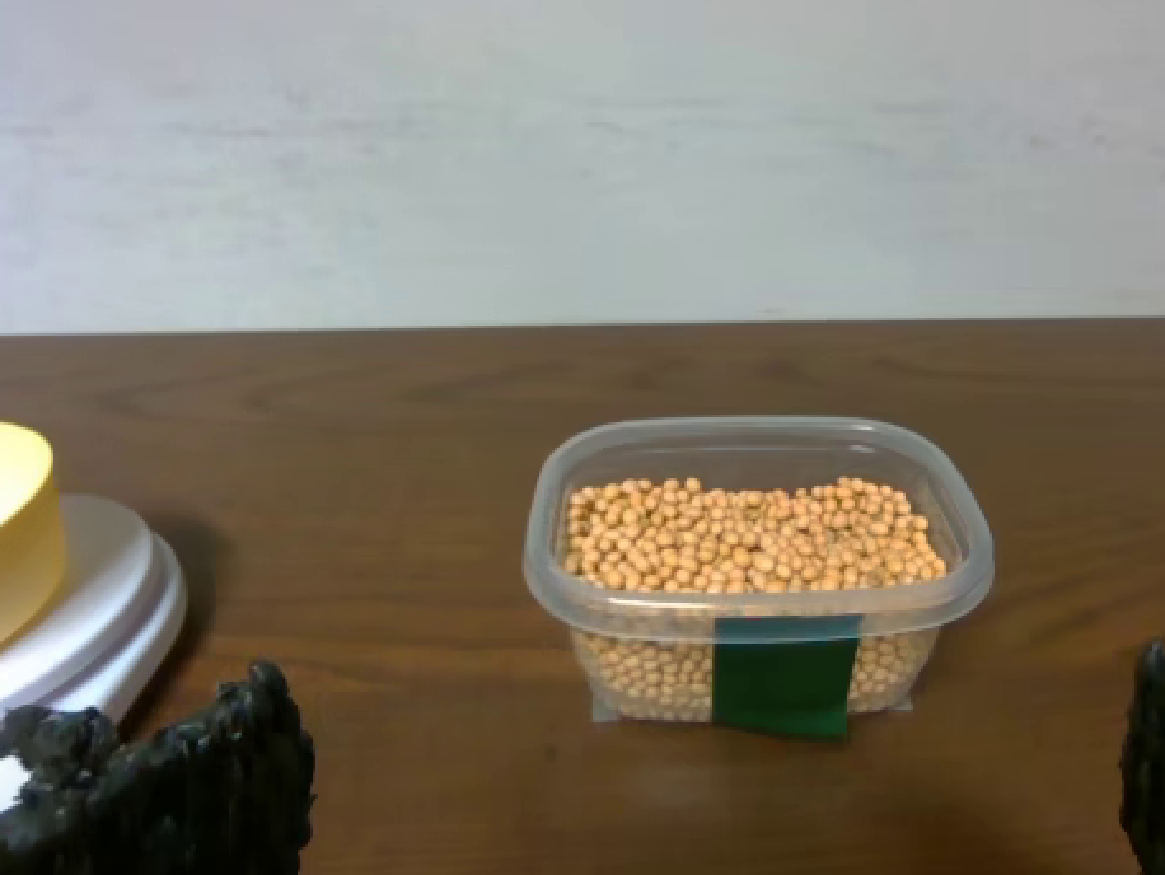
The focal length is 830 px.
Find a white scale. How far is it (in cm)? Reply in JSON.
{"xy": [80, 662], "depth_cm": 28.2}
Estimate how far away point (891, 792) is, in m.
0.279
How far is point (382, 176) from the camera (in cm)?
55.5
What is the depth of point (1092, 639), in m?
0.340
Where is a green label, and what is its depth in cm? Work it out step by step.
Location: (782, 682)
Opposite edges: (712, 667), (849, 678)
Apparent size = √((849 - 712)² + (678 - 667)²) = 137 px
Real size ≈ 4.5 cm
Depth = focal length × real size / apparent size = 830 × 4.5 / 137 = 27.3 cm
